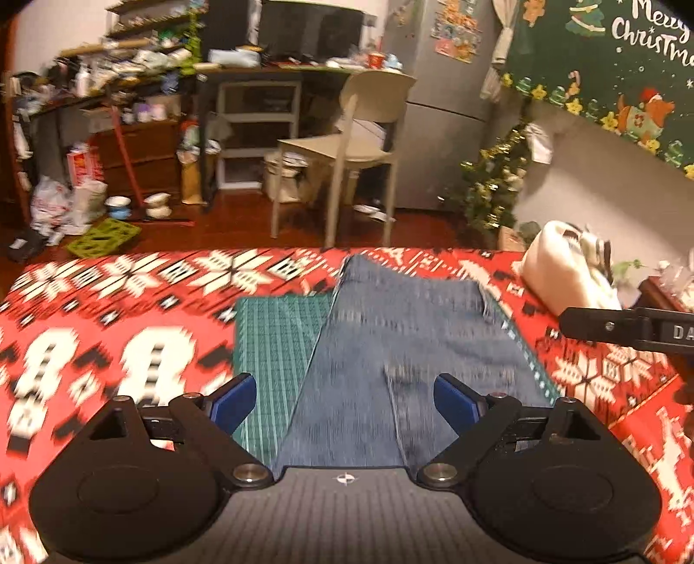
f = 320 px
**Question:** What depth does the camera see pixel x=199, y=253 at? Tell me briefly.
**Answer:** Pixel x=199, y=253 sits 0.336 meters from the camera.

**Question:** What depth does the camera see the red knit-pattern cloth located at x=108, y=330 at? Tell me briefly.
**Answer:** The red knit-pattern cloth located at x=108, y=330 sits 0.239 meters from the camera.

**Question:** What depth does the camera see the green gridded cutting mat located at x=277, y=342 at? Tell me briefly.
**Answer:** The green gridded cutting mat located at x=277, y=342 sits 0.266 meters from the camera.

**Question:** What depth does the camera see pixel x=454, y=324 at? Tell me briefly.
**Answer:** Pixel x=454, y=324 sits 0.272 meters from the camera.

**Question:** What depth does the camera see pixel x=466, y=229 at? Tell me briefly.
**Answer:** Pixel x=466, y=229 sits 1.558 meters from the camera.

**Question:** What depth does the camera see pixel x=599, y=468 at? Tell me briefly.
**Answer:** Pixel x=599, y=468 sits 0.048 meters from the camera.

